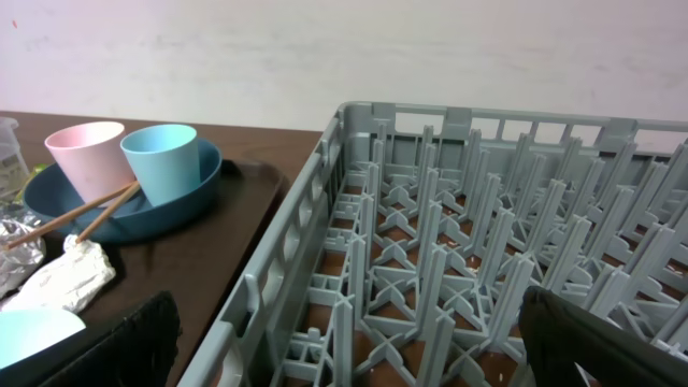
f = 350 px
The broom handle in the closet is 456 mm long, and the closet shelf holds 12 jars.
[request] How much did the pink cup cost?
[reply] Can't tell from the photo.
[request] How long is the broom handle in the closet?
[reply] The broom handle is 456 mm long.
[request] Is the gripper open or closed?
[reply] It is open.
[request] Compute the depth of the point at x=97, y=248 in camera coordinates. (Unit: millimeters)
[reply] 317 millimeters
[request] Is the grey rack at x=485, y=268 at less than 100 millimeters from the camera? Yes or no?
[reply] no
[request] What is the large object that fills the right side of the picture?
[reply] It is a grey plastic rack with rows of upright prongs.
